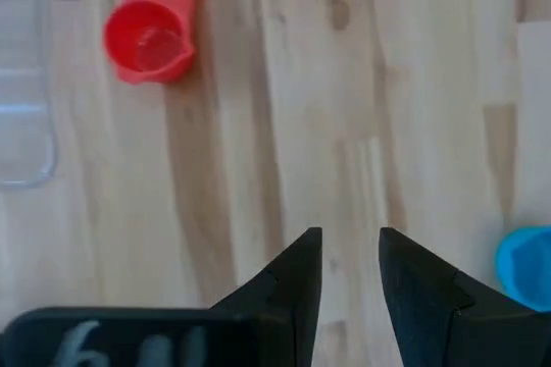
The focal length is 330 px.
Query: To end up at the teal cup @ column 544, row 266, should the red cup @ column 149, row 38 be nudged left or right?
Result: Right.
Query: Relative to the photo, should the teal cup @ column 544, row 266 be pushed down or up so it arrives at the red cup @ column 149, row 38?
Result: Up.
